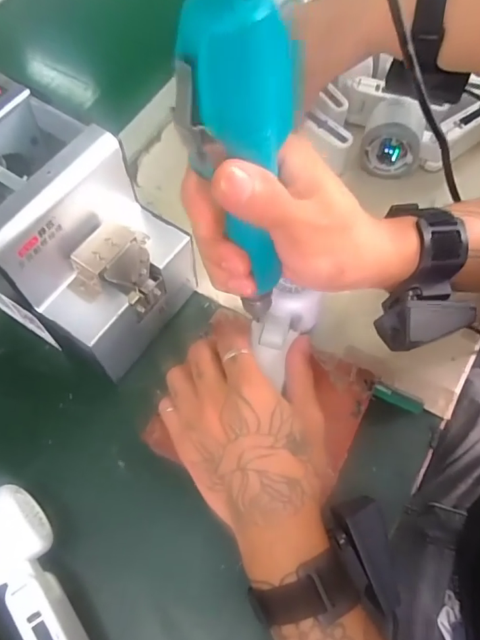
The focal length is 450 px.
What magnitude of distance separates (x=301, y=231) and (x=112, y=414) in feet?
0.750

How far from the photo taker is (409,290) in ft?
1.006

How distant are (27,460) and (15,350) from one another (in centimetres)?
10.5

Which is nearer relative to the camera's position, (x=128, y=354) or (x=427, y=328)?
(x=427, y=328)

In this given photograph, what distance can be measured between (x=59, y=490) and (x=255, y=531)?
17.9 centimetres

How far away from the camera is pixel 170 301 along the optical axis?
0.395 metres

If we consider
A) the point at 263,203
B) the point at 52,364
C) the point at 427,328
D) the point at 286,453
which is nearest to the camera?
the point at 263,203

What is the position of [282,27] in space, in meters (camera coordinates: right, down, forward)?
(0.016, -0.109, 0.195)

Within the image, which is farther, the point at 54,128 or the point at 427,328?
the point at 54,128

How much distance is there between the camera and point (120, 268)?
34.2 centimetres

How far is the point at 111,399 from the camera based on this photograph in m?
0.371

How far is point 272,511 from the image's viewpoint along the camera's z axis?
25.8 centimetres

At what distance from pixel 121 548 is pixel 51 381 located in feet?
0.515

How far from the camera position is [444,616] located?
1.271 ft

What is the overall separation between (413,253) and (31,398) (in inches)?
12.75

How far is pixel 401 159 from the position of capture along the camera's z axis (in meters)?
0.493

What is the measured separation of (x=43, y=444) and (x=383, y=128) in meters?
0.429

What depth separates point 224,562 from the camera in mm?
315

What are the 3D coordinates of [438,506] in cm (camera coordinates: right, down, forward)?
(20.6, 20.3, 44.2)

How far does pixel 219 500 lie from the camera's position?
28.1 centimetres

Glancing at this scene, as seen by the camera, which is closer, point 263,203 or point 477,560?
point 263,203

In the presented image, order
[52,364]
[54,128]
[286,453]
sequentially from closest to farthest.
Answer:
1. [286,453]
2. [54,128]
3. [52,364]

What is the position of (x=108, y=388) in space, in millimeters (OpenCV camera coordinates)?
(-113, 66, 374)
